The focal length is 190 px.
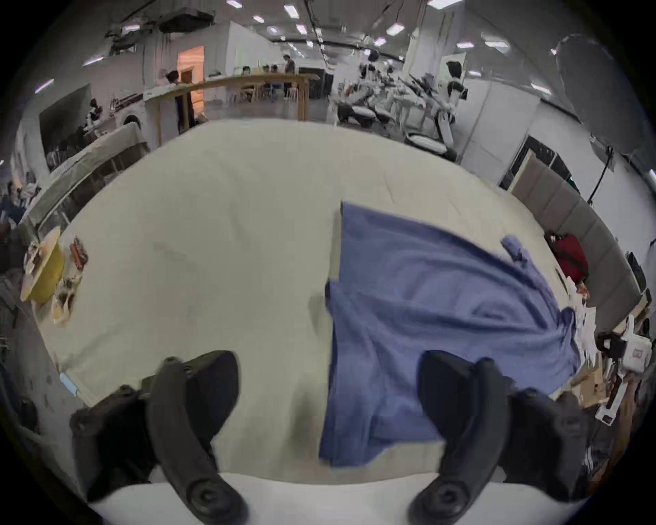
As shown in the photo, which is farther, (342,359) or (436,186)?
(436,186)

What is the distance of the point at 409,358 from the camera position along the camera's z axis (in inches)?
7.06

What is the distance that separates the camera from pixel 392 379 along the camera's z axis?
166 millimetres

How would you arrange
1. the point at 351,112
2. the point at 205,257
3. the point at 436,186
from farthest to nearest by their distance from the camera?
the point at 351,112, the point at 436,186, the point at 205,257

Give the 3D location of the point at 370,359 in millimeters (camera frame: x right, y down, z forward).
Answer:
(42, 95, 175)

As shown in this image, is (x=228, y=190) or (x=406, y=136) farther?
(x=406, y=136)

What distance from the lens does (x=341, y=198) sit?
35.6 cm

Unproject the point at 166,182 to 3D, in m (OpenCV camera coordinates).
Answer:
(-0.393, -0.196, 0.337)

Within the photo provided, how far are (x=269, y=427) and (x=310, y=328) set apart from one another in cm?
10.7

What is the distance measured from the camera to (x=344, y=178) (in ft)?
1.370

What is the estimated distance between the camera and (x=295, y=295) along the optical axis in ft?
0.704

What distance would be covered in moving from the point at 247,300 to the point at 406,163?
2.206ft

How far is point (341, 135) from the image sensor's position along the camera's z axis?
719mm

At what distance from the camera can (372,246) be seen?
27.6 cm

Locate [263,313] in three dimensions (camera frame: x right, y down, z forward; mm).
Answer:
(-69, 53, 194)

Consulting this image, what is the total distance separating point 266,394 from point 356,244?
218mm

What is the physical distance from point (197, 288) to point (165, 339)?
7.3cm

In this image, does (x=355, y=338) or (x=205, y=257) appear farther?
(x=205, y=257)

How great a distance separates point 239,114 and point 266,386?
16.830 feet

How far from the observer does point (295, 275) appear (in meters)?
0.231

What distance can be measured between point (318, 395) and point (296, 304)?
0.098 m

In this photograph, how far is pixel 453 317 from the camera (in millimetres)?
206

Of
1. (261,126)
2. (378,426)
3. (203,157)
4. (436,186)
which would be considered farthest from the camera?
(261,126)
